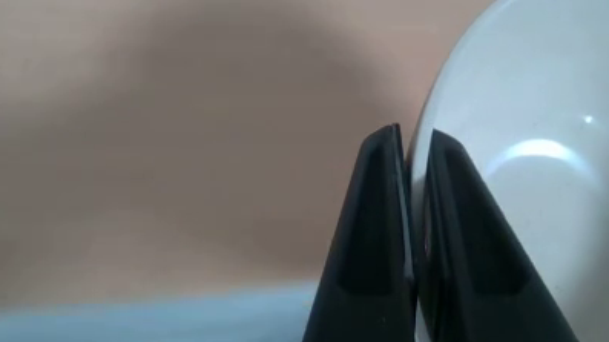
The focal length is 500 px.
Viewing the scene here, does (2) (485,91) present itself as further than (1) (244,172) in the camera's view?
No

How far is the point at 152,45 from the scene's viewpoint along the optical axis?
23.2 centimetres

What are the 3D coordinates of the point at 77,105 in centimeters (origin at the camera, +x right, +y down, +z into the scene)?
(-8.7, -2.6, 21.2)

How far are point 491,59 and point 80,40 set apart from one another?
17.1cm

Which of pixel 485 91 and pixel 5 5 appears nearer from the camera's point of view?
pixel 485 91

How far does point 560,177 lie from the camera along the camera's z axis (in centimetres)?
16.5

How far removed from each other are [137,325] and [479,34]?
0.15 m

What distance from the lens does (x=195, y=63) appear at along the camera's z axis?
233 mm

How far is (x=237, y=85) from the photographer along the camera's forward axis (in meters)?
0.23

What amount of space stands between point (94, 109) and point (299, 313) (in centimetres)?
11.4

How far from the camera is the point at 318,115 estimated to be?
23.6 cm

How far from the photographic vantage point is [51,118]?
0.681 feet

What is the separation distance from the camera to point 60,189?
0.646ft

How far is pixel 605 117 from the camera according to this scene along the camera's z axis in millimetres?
159

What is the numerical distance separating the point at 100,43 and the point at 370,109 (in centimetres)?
12.1

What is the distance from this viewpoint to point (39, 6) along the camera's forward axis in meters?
0.23

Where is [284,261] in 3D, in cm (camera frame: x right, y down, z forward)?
(-0.7, 3.6, 20.3)

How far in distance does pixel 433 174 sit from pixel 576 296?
0.326 ft

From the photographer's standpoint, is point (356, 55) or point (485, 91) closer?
point (485, 91)

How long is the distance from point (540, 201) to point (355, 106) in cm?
10.6

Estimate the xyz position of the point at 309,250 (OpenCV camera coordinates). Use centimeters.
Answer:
(0.3, 3.2, 20.7)
